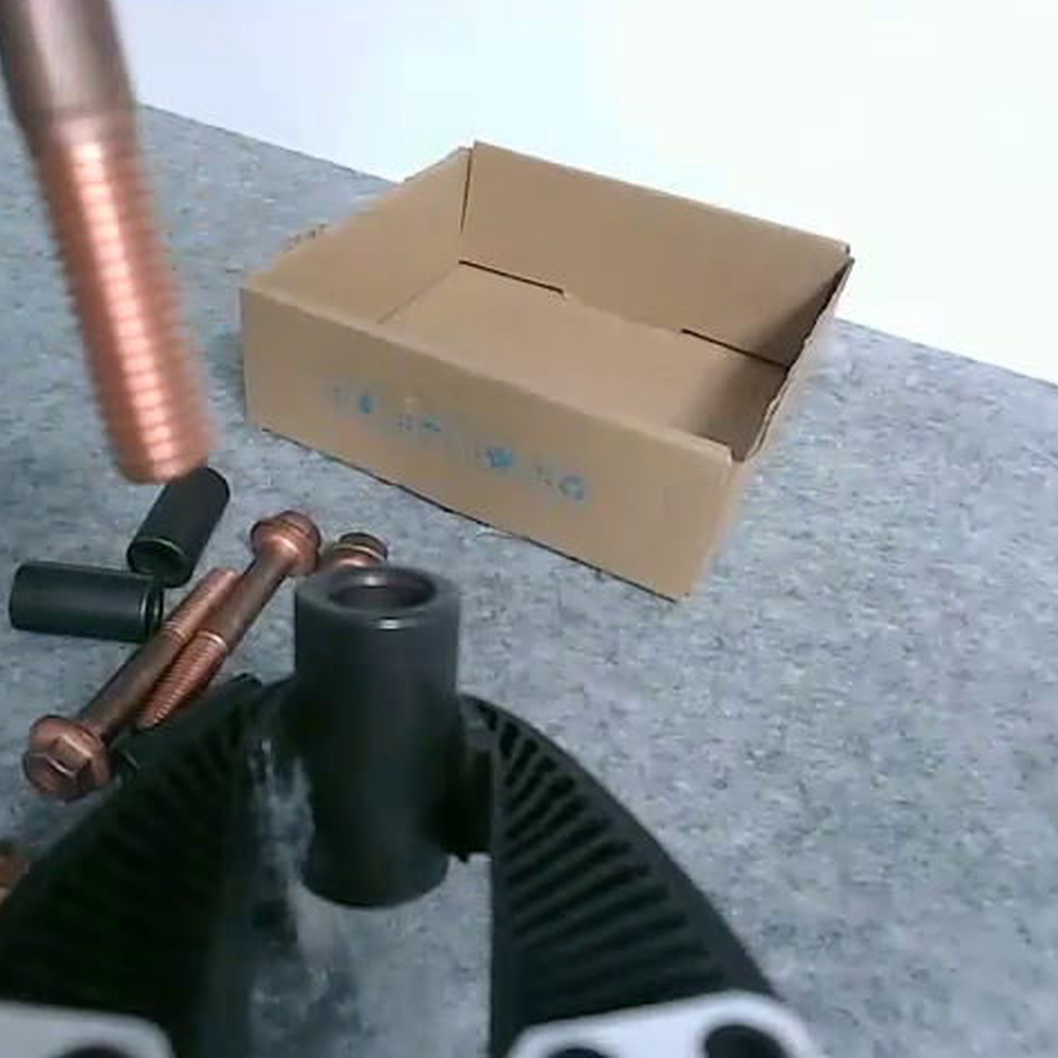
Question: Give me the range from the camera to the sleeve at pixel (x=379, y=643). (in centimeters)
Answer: About 10.5 centimeters from the camera.

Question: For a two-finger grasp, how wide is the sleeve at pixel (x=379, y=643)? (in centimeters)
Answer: It's about 1.9 centimeters across.

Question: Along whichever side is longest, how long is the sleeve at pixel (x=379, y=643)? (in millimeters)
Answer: I make the sleeve at pixel (x=379, y=643) about 38 millimeters.

